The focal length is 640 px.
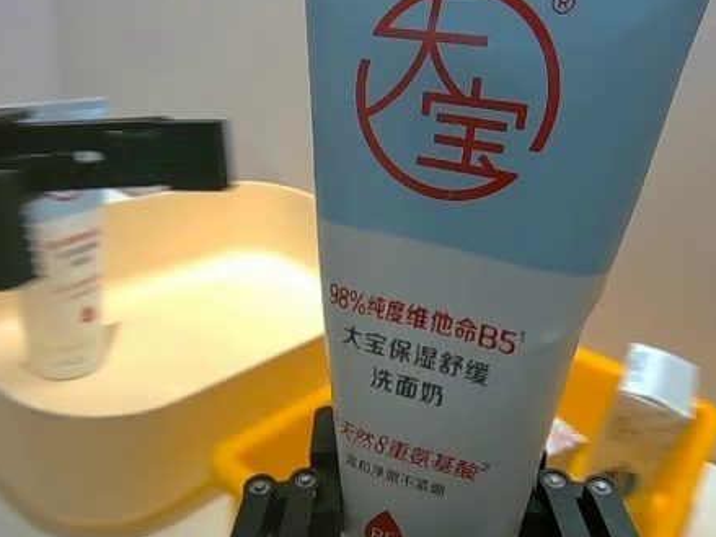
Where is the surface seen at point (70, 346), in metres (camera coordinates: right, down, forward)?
(-0.186, 0.051, 0.421)

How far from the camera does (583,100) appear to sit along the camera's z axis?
104mm

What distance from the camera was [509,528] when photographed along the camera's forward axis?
0.464 ft

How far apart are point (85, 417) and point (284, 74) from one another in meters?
0.403

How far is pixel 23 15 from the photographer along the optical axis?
29.48 inches

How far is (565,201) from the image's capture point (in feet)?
0.363

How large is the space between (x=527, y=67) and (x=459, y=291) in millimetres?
41

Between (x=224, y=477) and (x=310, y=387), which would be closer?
(x=224, y=477)

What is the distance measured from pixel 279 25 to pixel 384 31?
0.509m

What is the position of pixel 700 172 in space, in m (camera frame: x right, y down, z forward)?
(0.217, -0.061, 0.399)

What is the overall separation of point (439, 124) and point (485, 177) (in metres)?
0.012

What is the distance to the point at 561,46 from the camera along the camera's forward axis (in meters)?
0.103

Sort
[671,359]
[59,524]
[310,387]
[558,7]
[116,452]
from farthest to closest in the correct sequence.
1. [310,387]
2. [671,359]
3. [59,524]
4. [116,452]
5. [558,7]

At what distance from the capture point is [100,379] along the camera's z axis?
17.28 inches

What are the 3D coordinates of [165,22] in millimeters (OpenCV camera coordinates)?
(-197, -252, 679)

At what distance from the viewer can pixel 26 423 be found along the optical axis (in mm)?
284

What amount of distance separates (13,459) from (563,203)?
29.6 cm

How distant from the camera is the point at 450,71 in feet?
0.362

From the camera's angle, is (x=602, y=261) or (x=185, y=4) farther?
(x=185, y=4)

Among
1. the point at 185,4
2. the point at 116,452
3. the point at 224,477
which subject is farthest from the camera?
the point at 185,4

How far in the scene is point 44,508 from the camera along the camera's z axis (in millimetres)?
310

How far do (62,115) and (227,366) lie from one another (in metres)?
0.198

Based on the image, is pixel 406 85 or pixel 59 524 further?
pixel 59 524
